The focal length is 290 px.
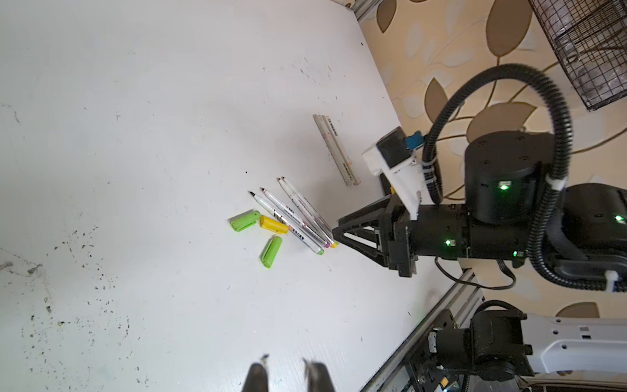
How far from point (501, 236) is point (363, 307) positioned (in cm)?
22.7

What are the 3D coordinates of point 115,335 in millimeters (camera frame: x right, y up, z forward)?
(-171, -112, 233)

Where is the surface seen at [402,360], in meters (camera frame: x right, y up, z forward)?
(0.141, -0.248, 0.474)

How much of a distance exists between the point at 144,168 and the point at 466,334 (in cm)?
52.6

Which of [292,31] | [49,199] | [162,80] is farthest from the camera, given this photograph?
[292,31]

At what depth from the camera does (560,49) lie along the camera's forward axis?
1.773ft

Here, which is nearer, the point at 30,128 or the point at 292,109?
the point at 30,128

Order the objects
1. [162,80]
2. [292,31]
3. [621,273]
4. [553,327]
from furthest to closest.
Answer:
[292,31] → [553,327] → [162,80] → [621,273]

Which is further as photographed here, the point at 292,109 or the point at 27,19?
the point at 292,109

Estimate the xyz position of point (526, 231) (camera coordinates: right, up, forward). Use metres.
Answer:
(0.196, -0.032, 0.290)

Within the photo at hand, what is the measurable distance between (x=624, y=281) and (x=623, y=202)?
2.70 inches

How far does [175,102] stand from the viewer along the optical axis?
35.5cm

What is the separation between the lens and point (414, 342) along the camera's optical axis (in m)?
0.513

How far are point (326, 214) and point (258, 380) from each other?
39.8 cm

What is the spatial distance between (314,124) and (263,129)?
12.4cm

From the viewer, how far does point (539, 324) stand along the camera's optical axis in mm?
423

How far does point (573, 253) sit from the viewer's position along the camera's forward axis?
27.3 cm

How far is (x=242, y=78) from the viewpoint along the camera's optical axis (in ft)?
1.478

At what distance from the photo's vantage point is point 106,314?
9.21 inches

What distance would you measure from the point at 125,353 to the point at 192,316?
64mm

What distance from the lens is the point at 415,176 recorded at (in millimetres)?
333

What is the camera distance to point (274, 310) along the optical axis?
0.347 m
